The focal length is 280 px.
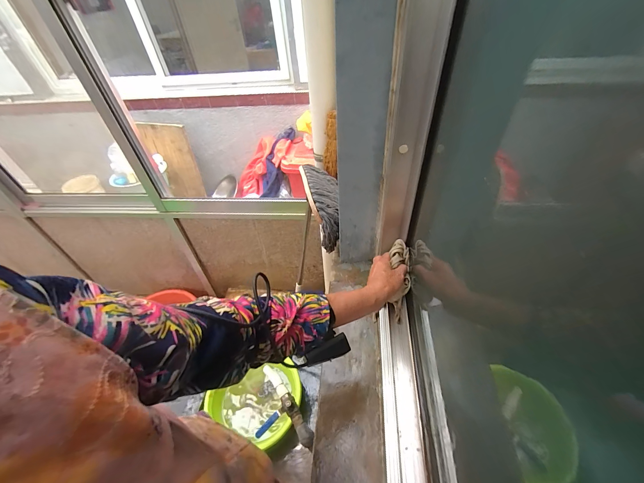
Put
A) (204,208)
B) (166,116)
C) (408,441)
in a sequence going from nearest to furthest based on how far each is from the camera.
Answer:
(408,441) < (204,208) < (166,116)

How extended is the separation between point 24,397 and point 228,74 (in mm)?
2019

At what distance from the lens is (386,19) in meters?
0.392

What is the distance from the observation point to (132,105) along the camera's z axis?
2043 mm

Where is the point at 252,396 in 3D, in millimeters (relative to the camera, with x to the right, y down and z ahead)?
(-325, 725, 1299)

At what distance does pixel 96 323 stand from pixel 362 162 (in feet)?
1.538

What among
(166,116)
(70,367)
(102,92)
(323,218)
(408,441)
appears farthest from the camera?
(166,116)

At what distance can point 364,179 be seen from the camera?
0.562 m

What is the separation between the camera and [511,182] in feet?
6.437

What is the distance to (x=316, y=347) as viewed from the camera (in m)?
0.408

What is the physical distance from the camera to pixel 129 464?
0.530 feet

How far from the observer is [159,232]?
1385 mm

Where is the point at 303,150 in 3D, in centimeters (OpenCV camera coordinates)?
(-11.5, -57.2, 174.7)

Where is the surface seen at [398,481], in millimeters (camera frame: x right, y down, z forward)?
(113, 354, 408)

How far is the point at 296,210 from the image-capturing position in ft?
3.824

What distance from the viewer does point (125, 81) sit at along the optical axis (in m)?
1.931

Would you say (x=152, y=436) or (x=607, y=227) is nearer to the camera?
(x=152, y=436)

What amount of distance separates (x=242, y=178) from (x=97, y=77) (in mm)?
1209

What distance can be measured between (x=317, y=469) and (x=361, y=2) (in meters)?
0.709

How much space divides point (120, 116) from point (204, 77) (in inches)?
39.15

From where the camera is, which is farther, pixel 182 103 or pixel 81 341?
pixel 182 103

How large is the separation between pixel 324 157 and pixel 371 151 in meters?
0.317
